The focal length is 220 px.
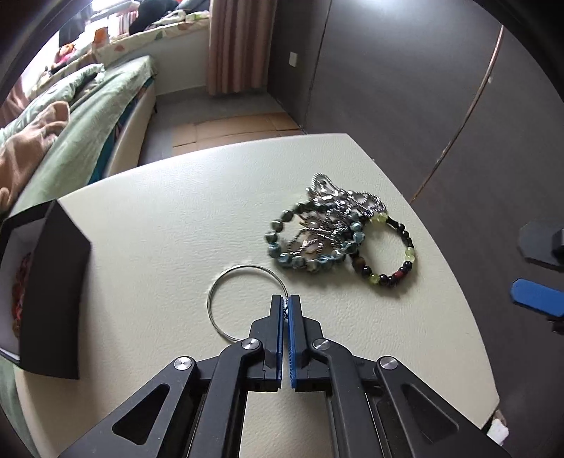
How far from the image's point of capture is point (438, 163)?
0.416 m

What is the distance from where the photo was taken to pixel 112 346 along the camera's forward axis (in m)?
0.097

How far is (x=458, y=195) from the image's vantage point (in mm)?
387

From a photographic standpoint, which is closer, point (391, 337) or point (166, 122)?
point (391, 337)

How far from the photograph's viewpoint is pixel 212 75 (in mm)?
1021

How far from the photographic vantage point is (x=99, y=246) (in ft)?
0.429

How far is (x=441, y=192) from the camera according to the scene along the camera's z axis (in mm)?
433

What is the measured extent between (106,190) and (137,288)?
0.407 feet

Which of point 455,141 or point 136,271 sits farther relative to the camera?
point 455,141

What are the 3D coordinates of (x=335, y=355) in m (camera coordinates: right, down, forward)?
(0.019, 0.041, 0.071)

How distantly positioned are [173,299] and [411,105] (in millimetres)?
658

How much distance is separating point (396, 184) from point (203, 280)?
0.634 metres

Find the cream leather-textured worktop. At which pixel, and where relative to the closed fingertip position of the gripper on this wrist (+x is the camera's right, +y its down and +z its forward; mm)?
(158,229), offset (-95, -47, 16)

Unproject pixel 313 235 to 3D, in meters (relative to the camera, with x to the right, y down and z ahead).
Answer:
(0.020, -0.006, 0.148)

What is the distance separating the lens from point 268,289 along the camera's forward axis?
5.25 inches

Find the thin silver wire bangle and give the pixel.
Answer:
(243,302)

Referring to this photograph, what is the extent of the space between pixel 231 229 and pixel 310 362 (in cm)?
10.9

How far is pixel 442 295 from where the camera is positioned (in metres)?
0.139

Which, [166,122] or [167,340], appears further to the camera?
[166,122]
